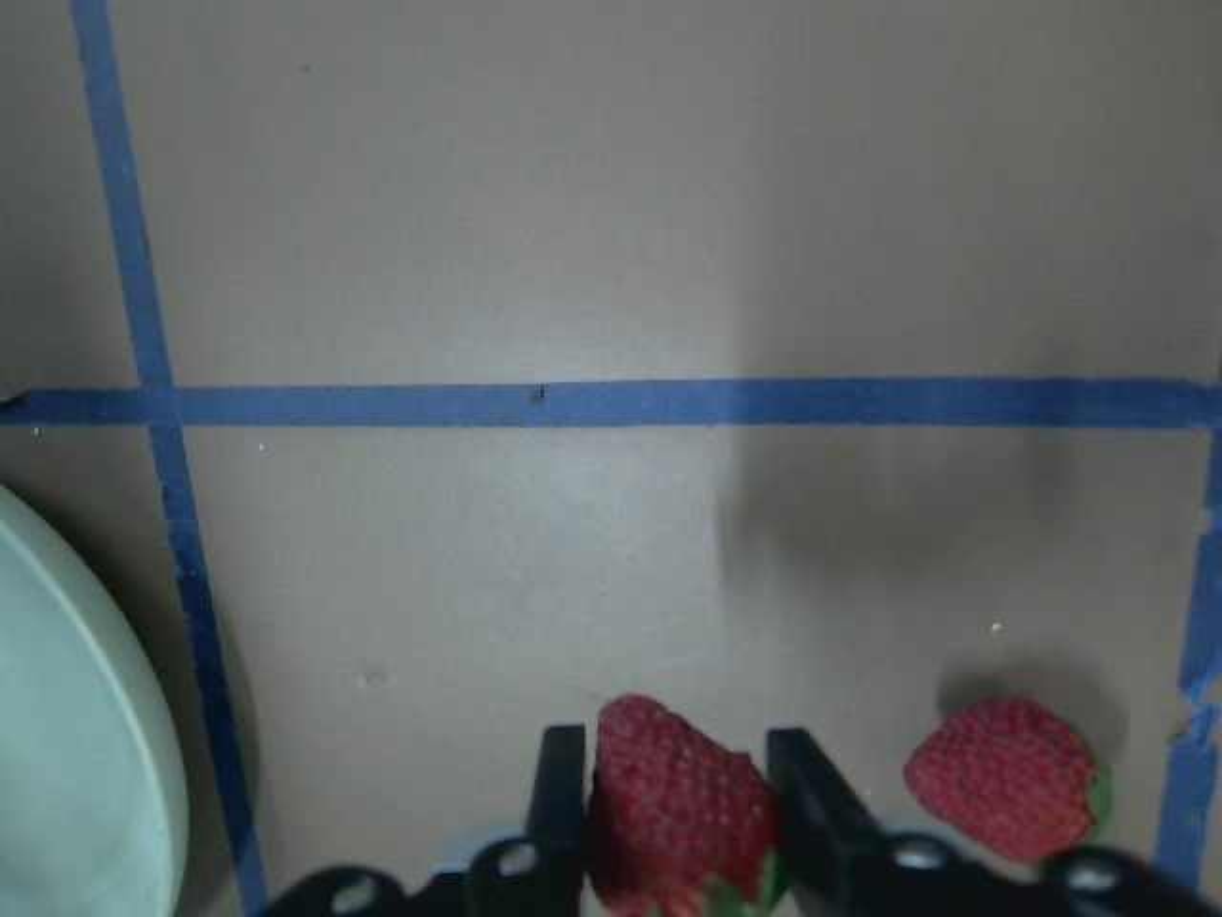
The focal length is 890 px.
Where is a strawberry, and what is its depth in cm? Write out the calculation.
Position in the image: (1007, 772)
Edges: (964, 833), (1070, 727)
Size in pixels = √((1070 − 964)² + (833 − 727)²) = 150 px
Actual size ≈ 2.9 cm
Depth = focal length × actual size / size in pixels = 890 × 2.9 / 150 = 17.2 cm
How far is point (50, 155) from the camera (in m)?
0.208
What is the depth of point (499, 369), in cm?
19.6
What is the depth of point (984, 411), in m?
0.174
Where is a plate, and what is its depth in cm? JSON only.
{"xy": [90, 759], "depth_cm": 24.9}
